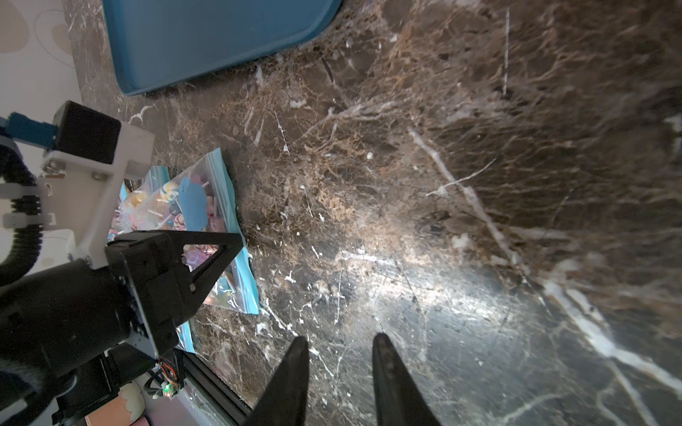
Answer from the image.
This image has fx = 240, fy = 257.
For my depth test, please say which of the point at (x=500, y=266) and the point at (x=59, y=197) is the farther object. point at (x=59, y=197)
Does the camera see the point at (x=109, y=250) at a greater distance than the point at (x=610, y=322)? Yes
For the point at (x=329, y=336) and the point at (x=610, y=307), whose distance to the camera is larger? point at (x=329, y=336)
